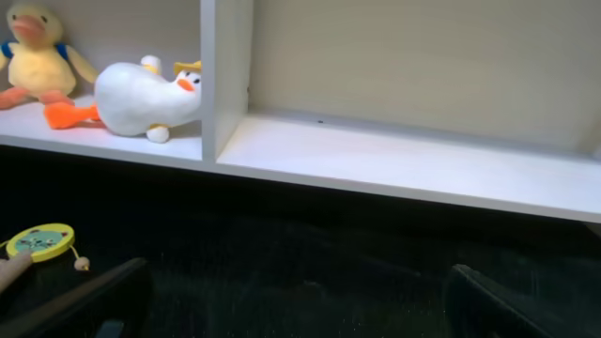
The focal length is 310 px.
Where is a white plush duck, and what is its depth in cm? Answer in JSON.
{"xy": [146, 104], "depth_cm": 30.7}
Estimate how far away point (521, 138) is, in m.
0.497
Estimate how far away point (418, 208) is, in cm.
44.1
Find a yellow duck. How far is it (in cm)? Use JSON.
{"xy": [38, 57], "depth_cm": 36.6}
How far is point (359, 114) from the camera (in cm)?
48.8
